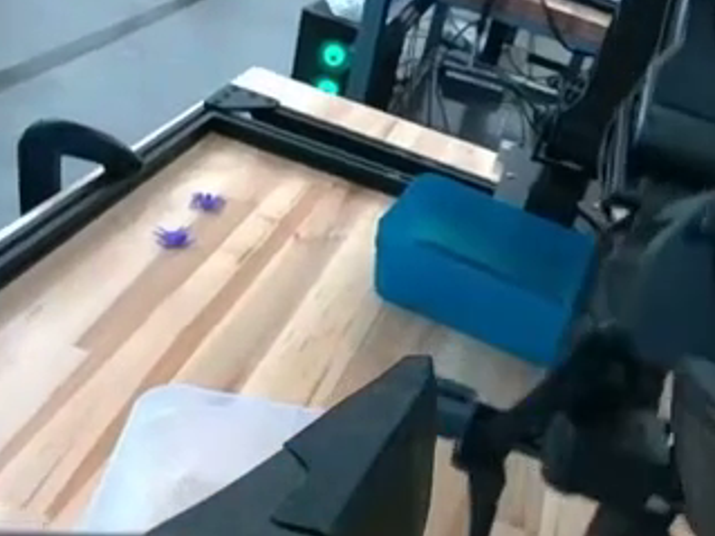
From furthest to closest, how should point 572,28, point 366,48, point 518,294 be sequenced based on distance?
point 366,48 > point 572,28 > point 518,294

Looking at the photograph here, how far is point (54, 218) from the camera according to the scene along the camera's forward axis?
2.022ft

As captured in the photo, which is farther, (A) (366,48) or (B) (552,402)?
(A) (366,48)

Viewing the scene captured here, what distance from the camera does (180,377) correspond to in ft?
1.707

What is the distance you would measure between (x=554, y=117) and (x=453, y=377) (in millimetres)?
269

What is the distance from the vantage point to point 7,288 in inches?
22.14

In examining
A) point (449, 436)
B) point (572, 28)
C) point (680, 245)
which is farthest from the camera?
point (572, 28)

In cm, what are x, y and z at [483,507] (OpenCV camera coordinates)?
(6.4, 12.2, 36.5)

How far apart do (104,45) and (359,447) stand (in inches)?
120.72

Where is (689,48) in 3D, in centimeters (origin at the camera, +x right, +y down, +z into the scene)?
(17.0, -11.3, 34.9)

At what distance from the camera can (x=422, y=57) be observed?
2.648m

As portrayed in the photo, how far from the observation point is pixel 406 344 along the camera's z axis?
1.926ft

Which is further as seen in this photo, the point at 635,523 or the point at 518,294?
the point at 518,294

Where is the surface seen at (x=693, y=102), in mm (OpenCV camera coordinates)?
(169, -84, 343)

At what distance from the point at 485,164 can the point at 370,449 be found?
80.8 cm

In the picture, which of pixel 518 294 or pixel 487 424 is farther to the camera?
pixel 518 294

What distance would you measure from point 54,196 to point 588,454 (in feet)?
1.627

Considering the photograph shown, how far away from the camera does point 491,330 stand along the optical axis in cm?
59.4

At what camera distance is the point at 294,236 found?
679 mm

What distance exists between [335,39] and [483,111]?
2.376ft

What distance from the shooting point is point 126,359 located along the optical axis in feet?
1.726

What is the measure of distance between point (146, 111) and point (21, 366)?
7.212 feet

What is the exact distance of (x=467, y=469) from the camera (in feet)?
1.173
